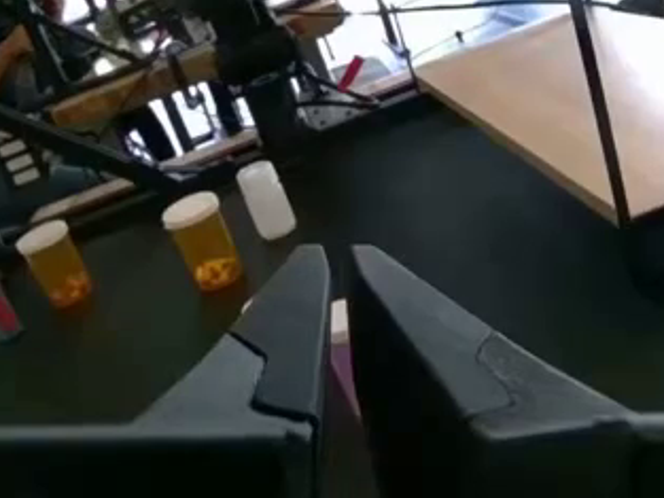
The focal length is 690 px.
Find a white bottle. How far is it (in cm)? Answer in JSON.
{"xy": [259, 187], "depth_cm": 59.3}
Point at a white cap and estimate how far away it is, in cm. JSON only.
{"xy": [194, 208], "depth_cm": 55.1}
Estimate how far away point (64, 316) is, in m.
0.61
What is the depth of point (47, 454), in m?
0.04
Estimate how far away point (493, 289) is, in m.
0.41
